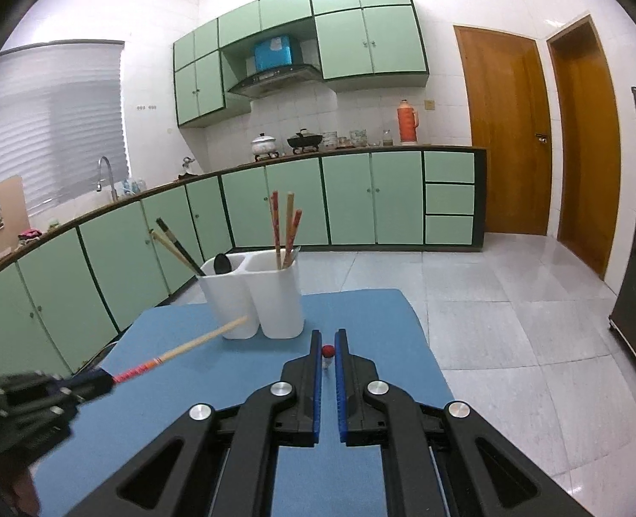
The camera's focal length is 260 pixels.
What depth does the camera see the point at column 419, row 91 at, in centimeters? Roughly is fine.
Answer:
Close to 183 cm.
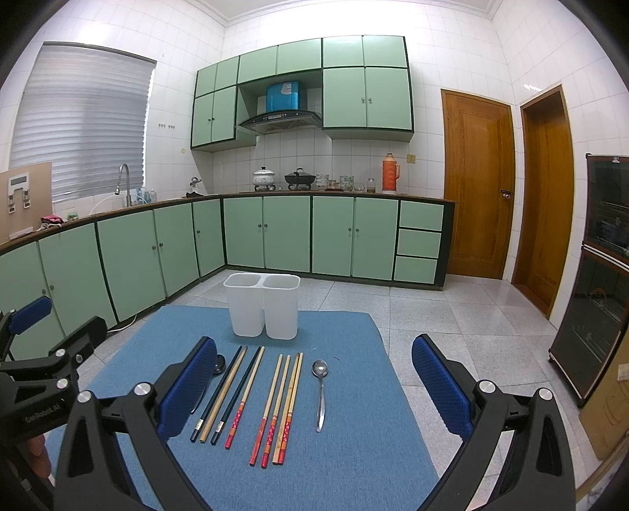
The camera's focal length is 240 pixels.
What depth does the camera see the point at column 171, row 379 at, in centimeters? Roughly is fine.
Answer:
Close to 7 cm.
